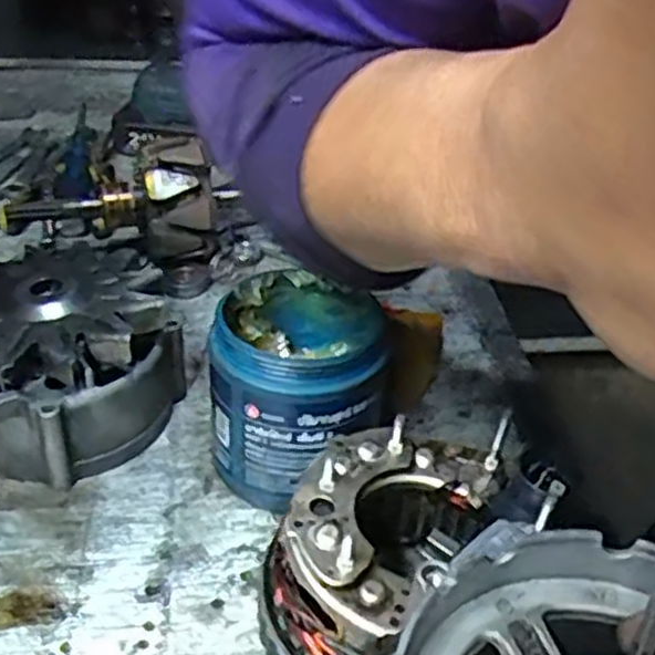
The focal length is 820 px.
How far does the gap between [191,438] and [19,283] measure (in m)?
0.132

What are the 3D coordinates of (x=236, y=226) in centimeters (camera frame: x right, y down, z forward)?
(-7.7, -8.5, 68.9)

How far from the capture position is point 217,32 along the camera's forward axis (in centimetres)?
34.0

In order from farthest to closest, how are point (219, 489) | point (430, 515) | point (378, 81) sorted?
point (219, 489) > point (430, 515) > point (378, 81)

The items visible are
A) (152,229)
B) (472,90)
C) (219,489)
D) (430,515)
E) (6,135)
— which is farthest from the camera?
(6,135)

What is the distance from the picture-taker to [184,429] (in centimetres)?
48.7

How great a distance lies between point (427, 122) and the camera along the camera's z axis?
22.4cm

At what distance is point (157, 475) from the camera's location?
17.96 inches

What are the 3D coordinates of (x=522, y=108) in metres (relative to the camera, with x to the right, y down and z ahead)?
(0.043, -0.048, 0.180)

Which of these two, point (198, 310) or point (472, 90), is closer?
point (472, 90)

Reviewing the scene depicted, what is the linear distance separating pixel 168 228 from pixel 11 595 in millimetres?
282

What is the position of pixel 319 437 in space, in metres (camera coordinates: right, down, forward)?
(-0.004, 0.054, 0.404)

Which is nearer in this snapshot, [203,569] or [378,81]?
[378,81]

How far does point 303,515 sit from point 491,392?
240 millimetres

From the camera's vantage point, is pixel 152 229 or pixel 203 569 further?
pixel 152 229

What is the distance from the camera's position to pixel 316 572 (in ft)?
1.022

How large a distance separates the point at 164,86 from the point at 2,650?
22.06 inches

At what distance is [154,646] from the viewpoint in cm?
36.9

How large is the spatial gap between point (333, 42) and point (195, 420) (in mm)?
271

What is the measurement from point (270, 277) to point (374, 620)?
20.4 centimetres

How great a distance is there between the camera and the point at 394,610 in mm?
301

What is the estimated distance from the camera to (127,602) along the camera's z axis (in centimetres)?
38.9

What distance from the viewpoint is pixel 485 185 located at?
0.656 ft
